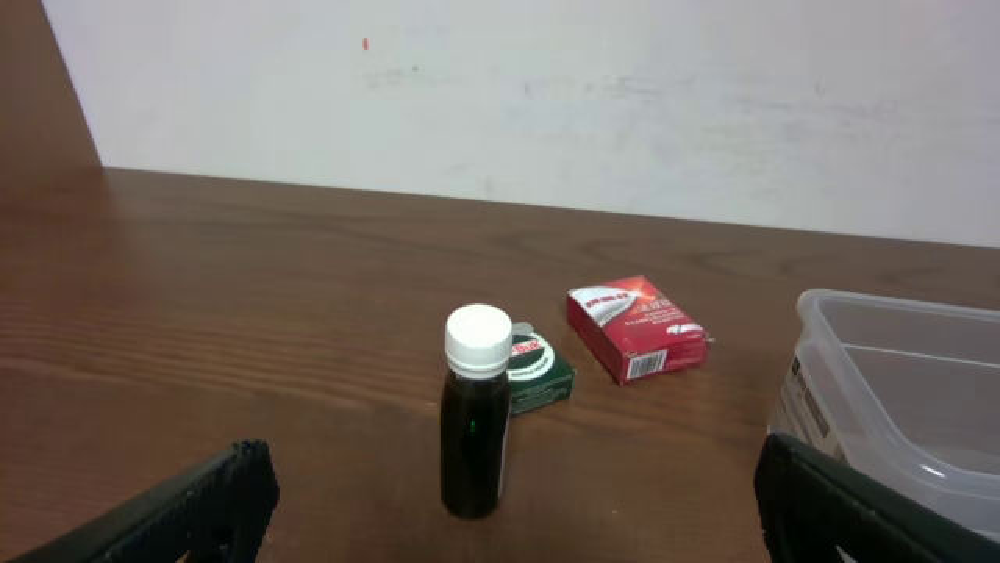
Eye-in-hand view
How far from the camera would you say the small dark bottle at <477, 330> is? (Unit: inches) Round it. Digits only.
8
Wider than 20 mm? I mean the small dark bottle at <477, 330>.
yes
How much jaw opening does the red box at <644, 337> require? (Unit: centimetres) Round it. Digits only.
8
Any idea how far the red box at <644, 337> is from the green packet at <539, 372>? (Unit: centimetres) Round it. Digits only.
8
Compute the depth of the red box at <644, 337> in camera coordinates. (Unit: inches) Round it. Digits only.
14
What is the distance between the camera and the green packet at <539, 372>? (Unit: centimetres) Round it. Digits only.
32
